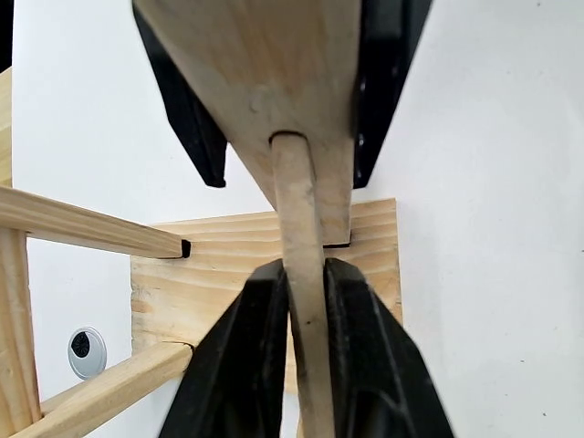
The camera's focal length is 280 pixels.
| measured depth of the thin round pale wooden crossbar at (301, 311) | 83 mm |
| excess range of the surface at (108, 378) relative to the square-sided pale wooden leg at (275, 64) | 114 mm |
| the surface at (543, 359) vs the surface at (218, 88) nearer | the surface at (218, 88) |
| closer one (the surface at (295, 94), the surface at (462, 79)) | the surface at (295, 94) |
